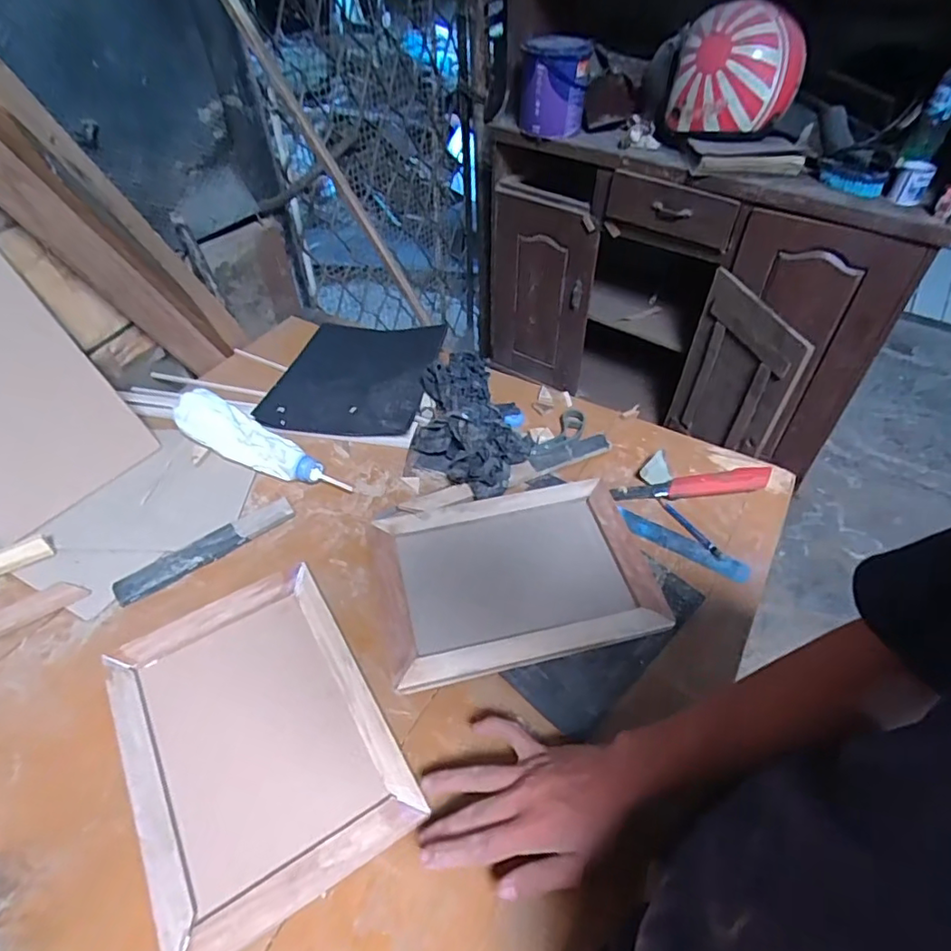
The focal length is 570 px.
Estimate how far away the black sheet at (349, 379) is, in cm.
87.9
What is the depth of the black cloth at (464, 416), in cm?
77.9
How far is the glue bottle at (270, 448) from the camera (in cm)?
76.0
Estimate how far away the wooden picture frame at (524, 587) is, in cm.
64.9
